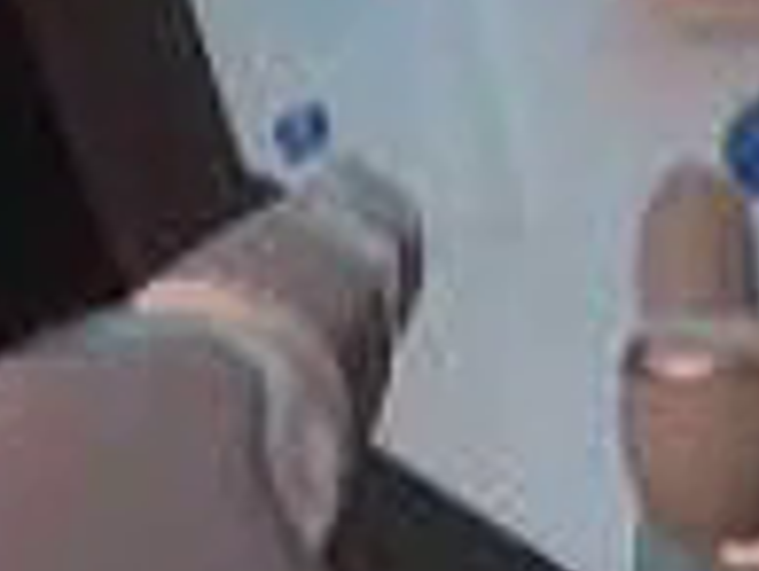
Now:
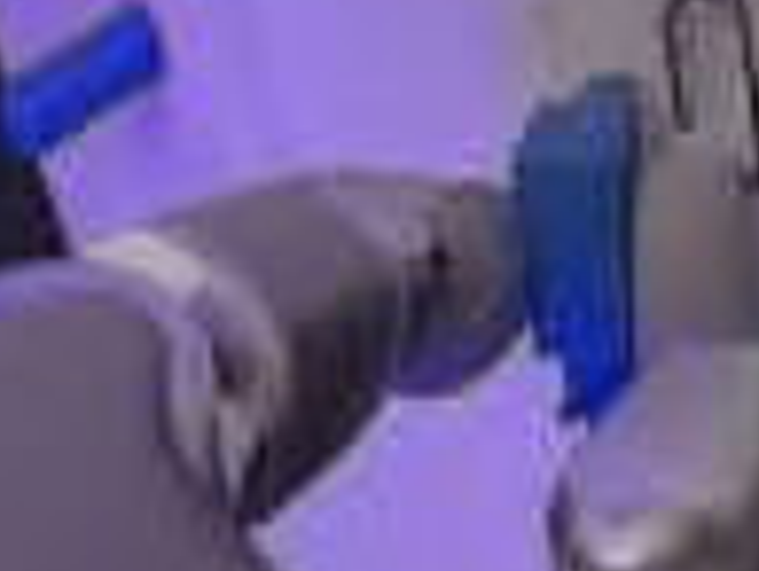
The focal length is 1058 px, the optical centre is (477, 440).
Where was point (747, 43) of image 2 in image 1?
out of view
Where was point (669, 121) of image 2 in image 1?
out of view
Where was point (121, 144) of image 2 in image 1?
out of view
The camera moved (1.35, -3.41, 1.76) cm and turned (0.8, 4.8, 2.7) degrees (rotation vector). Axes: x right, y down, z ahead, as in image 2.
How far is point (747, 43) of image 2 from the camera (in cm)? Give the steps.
Same point in image 1: out of view, so can't triangulate
Depth by eye ~ 12.6 cm
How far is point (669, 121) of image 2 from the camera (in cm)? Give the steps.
Same point in image 1: out of view, so can't triangulate
Depth by eye ~ 14.1 cm
